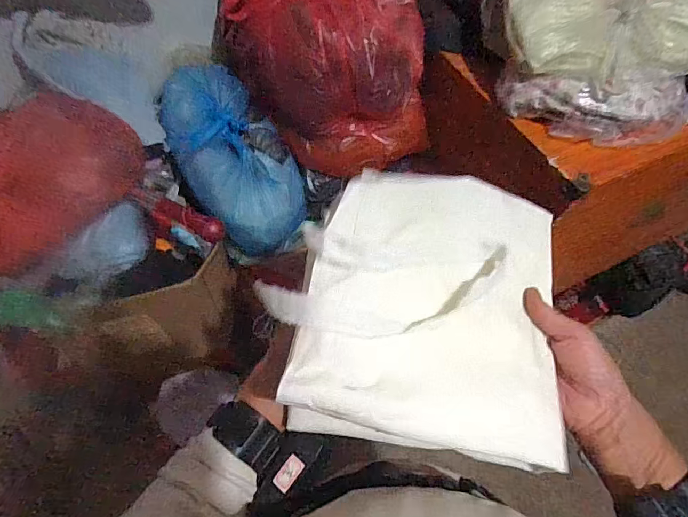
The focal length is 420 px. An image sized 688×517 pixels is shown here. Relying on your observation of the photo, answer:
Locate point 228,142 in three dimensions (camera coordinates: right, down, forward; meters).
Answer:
(-0.181, -0.181, 0.653)

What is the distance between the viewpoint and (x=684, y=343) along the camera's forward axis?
51.88 inches

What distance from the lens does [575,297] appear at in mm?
1122

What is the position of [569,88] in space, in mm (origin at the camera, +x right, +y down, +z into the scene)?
(289, -218, 536)

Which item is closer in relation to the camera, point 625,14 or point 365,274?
point 365,274

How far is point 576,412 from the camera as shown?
0.350m

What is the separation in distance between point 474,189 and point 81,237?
538 mm

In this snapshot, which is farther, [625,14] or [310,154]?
[310,154]

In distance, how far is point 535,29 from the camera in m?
0.532

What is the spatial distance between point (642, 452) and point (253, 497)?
12.06 inches

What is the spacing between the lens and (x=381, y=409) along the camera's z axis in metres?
0.297

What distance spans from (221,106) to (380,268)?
0.454 meters

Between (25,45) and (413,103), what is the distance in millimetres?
590

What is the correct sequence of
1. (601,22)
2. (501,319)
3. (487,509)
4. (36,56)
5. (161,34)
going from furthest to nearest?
(161,34) → (36,56) → (601,22) → (501,319) → (487,509)

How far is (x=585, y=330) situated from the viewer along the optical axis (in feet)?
1.171

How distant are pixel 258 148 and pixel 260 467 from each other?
51.8cm

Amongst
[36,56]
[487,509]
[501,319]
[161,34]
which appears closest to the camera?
[487,509]

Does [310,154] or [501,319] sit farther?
[310,154]

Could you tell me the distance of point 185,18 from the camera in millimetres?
738

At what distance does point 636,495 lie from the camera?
31.8cm

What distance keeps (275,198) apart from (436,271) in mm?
401

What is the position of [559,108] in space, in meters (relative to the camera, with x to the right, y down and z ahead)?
(0.284, -0.198, 0.551)

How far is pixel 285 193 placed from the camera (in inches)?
27.59
